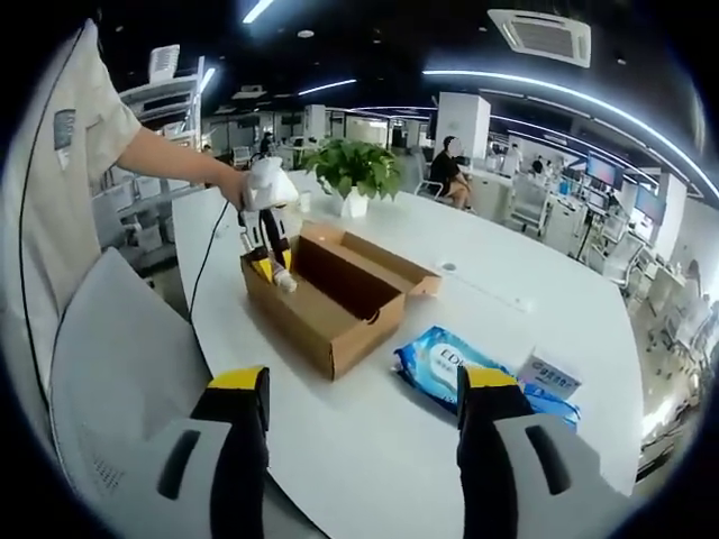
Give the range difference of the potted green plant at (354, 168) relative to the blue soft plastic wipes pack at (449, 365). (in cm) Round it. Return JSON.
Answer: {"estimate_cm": 45}
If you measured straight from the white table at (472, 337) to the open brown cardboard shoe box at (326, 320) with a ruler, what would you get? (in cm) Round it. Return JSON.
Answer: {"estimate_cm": 28}
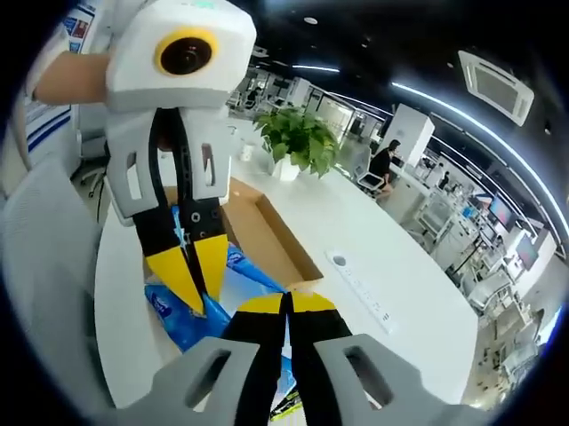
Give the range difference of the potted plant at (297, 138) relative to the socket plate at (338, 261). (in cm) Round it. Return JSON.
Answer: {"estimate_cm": 15}
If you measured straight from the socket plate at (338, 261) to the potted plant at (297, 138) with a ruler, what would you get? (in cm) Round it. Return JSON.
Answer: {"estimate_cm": 44}
